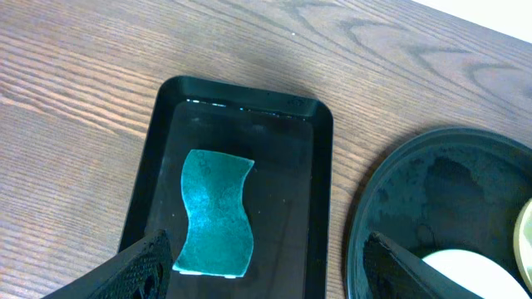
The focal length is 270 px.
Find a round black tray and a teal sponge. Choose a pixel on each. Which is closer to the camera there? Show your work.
Round black tray: pixel (447, 192), depth ≈ 33.6 cm
Teal sponge: pixel (217, 250), depth ≈ 24.9 cm
Comparison: 24.9 < 33.6
Answer: teal sponge
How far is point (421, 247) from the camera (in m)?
0.310
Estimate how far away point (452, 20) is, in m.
0.430
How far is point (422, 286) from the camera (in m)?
0.063
